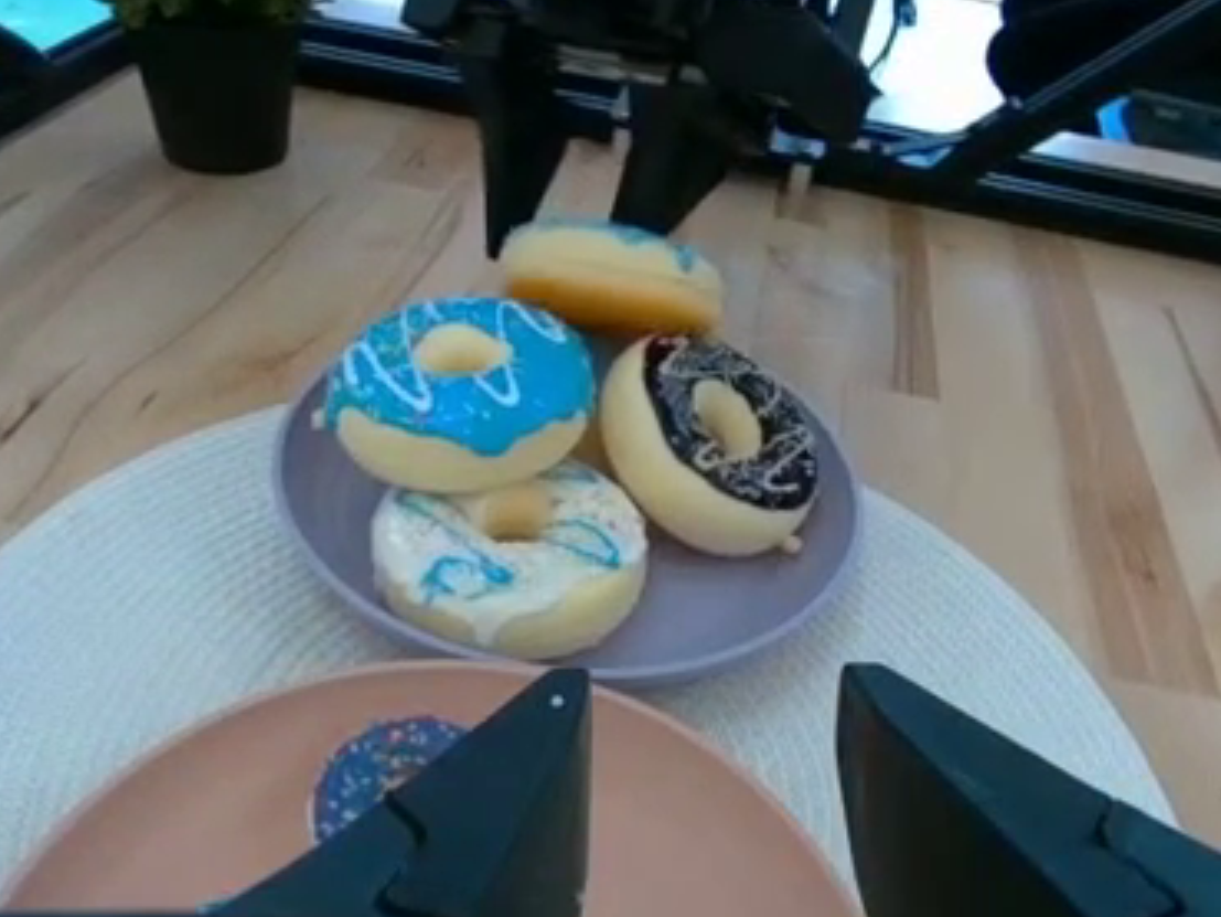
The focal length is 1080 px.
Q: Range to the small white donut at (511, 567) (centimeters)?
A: 30.9
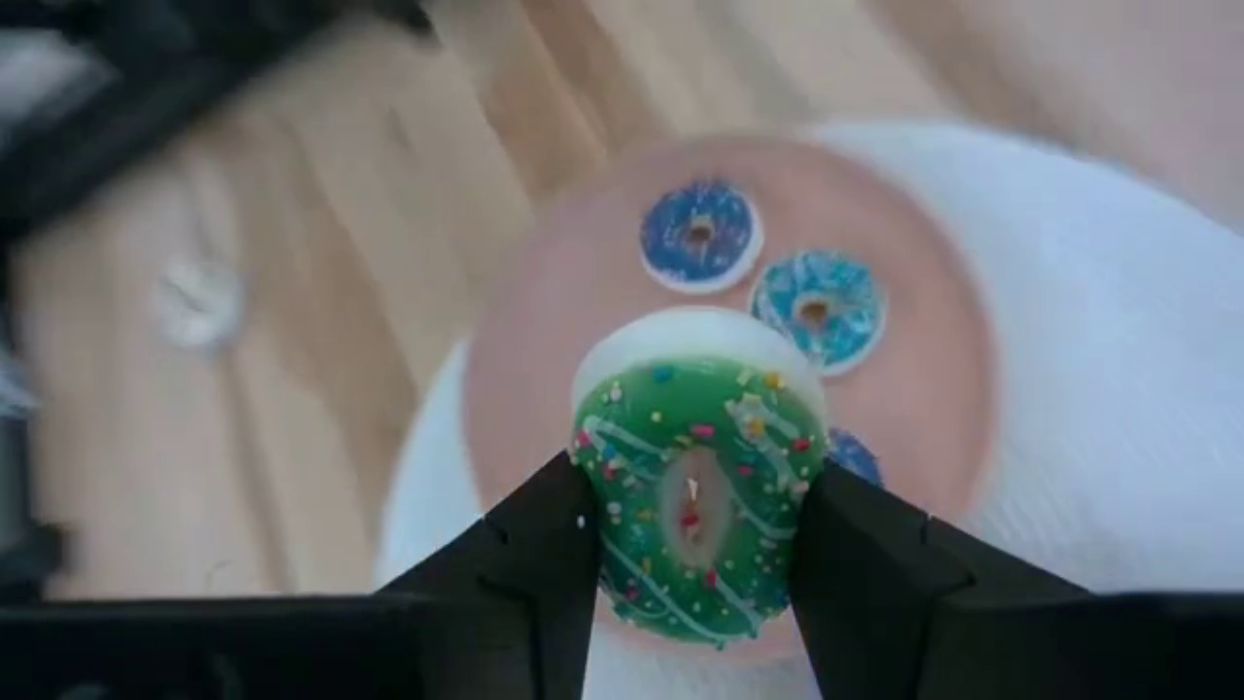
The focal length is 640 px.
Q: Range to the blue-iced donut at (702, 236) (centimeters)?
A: 25.5
